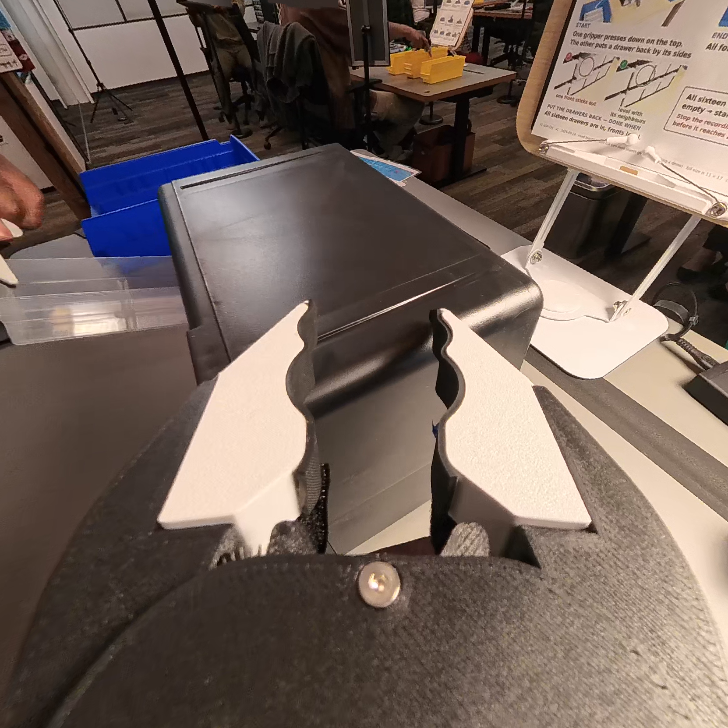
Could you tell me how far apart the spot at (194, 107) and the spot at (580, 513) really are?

Close to 3861 mm.

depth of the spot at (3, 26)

1818 mm from the camera.

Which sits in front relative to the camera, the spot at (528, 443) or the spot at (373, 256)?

The nearer one is the spot at (528, 443).

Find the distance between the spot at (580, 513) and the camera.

That's 65 mm.

